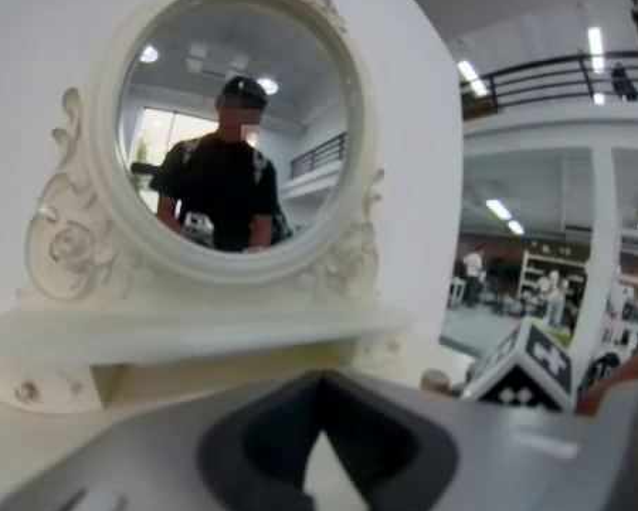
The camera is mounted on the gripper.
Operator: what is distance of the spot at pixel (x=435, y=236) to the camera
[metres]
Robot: 0.713
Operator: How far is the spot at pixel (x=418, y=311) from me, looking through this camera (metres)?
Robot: 0.704
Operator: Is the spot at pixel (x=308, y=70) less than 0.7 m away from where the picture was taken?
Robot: Yes.
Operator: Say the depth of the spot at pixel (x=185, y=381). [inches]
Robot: 10.1
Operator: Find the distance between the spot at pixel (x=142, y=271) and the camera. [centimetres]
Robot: 25.7
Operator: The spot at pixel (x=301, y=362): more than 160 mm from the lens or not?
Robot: Yes.
